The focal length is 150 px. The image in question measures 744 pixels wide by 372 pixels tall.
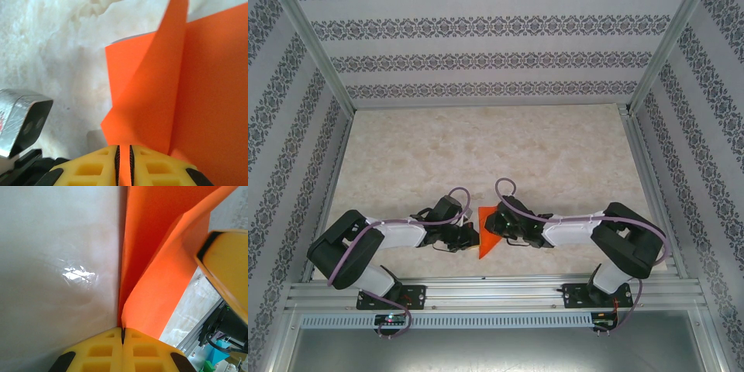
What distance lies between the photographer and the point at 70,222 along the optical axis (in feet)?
0.16

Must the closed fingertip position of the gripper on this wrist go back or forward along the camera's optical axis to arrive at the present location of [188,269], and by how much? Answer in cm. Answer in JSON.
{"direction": "forward", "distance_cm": 3.8}

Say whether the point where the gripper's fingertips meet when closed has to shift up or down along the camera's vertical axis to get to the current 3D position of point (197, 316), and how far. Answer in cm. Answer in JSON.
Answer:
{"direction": "down", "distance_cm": 2.3}

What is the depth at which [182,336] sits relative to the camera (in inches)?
8.48

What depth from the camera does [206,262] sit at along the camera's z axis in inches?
2.60

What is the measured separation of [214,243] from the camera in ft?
0.21

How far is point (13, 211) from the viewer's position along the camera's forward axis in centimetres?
3.8

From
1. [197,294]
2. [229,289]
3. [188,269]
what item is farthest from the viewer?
[197,294]

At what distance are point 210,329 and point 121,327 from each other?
1.037 ft

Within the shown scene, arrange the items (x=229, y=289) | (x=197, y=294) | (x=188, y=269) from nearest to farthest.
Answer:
(x=229, y=289) → (x=188, y=269) → (x=197, y=294)

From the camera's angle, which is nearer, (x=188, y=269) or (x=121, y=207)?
(x=121, y=207)

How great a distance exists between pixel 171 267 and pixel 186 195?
5.0cm

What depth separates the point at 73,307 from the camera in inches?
2.47

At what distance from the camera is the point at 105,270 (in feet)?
0.22

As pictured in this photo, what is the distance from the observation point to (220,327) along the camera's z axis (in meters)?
0.36

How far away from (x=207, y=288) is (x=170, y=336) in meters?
0.09

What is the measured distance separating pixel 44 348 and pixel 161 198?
0.08 meters

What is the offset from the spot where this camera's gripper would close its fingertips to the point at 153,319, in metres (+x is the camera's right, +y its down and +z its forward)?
(0.024, -0.004, 0.025)

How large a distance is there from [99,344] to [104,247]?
45 millimetres

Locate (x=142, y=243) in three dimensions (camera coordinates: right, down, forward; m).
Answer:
(0.010, -0.018, 0.076)

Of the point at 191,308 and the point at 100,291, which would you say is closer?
the point at 100,291

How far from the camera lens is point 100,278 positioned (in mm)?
68

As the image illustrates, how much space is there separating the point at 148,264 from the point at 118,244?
0.95 inches

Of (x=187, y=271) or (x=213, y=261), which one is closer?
(x=213, y=261)

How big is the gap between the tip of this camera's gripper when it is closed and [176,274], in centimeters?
6.3

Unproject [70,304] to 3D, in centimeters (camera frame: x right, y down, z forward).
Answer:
(-2.1, 1.0, 6.1)

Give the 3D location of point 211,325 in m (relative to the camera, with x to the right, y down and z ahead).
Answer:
(0.193, 0.098, 0.325)
